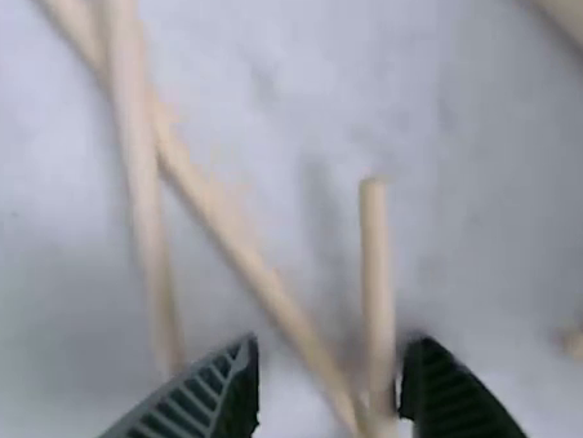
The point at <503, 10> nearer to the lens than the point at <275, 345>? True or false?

True.

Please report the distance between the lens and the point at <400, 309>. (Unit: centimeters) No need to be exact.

Approx. 12cm.

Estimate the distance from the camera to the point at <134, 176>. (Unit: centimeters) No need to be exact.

Approx. 10cm.

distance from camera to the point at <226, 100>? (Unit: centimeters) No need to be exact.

Approx. 10cm.

